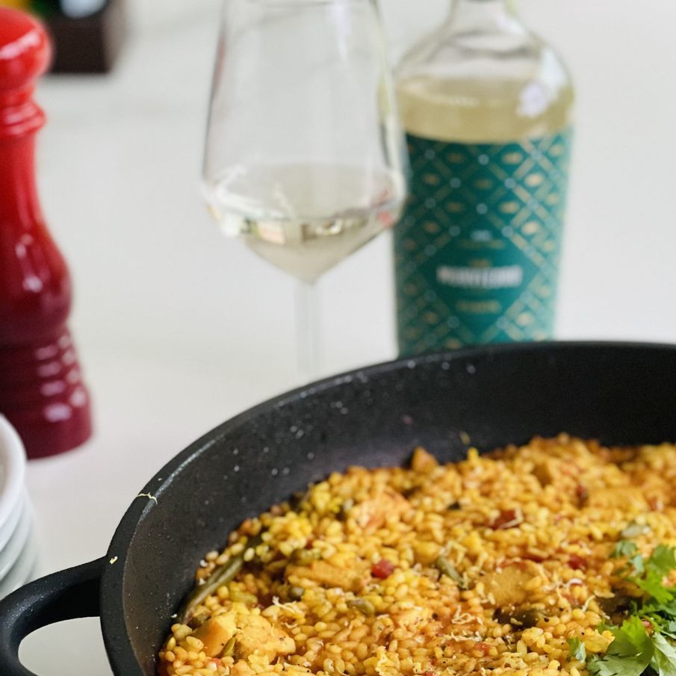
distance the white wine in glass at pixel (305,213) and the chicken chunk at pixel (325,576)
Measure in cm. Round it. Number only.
18

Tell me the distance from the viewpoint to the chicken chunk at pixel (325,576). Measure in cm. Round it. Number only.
67

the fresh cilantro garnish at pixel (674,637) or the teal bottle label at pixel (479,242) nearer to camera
fresh cilantro garnish

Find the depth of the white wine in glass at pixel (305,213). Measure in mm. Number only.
785

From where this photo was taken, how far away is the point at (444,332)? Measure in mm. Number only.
866

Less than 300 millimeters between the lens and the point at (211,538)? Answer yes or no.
No.

